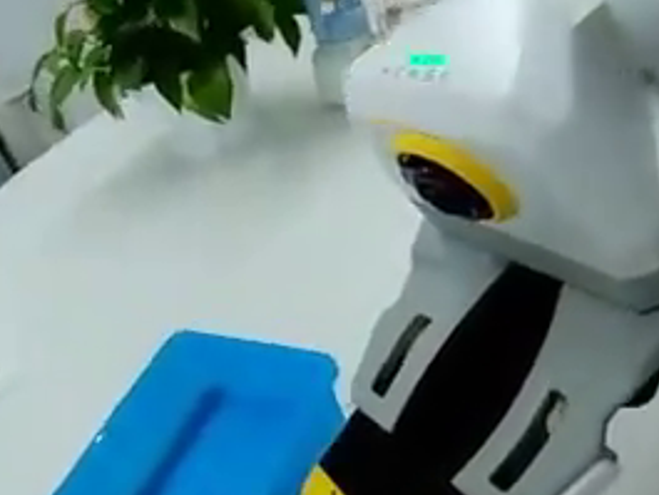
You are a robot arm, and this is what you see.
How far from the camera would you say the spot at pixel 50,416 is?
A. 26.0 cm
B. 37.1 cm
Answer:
B
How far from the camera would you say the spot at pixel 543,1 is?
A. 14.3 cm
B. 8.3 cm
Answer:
B
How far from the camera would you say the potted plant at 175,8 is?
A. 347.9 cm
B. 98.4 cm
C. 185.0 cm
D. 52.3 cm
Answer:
D
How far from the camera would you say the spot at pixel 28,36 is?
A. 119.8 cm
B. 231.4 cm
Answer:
B
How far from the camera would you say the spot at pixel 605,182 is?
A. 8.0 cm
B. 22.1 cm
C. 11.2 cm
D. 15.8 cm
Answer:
A
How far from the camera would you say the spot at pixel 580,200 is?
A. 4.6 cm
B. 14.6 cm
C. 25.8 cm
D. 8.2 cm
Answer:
D
